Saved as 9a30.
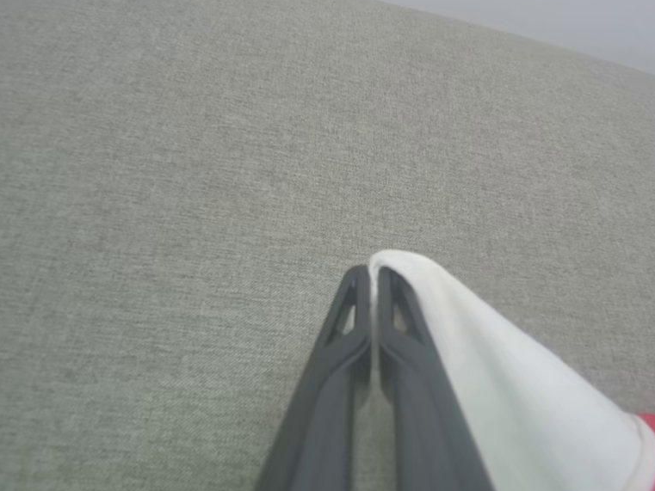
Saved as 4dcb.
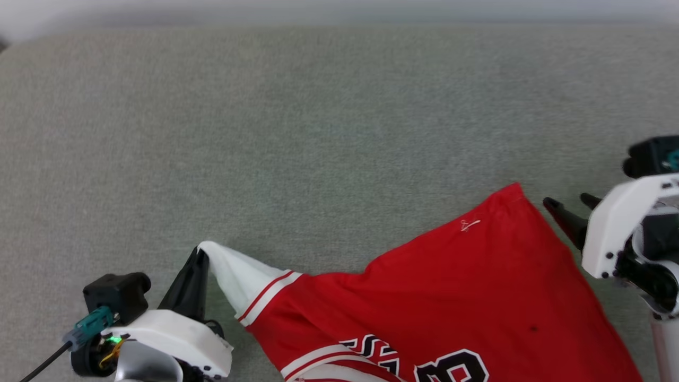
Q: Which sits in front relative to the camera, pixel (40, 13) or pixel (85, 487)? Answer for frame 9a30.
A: pixel (85, 487)
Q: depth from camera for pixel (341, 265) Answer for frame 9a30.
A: 18.8 centimeters
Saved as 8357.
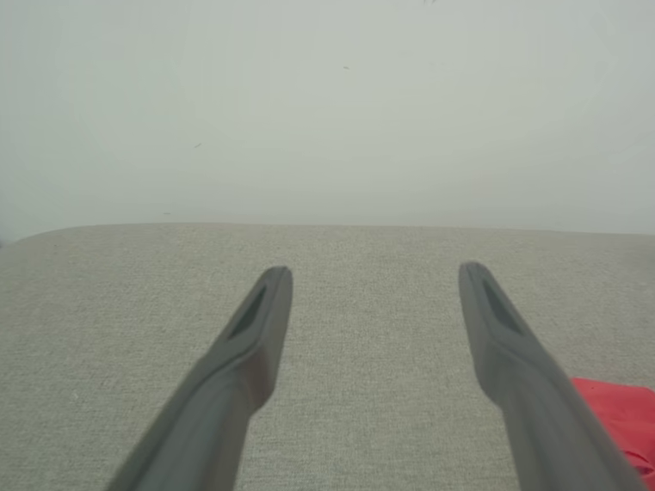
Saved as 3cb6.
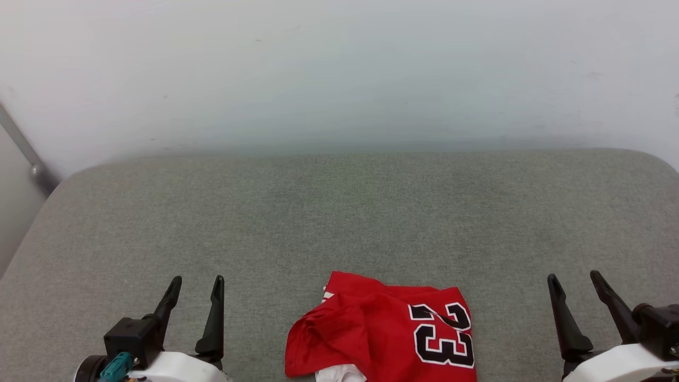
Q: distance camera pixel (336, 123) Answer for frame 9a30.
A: 23.8 centimeters
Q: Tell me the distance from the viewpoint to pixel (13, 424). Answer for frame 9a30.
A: 14.7 centimeters
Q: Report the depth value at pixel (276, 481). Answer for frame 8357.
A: 23.6 centimeters
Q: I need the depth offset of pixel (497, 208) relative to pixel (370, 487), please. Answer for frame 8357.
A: 43.2 centimeters
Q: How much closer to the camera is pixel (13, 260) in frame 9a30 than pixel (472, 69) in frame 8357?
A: 38.5 centimeters
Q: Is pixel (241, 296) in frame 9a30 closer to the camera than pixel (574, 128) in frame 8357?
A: yes
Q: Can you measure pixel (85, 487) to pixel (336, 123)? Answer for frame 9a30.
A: 19.1 centimeters
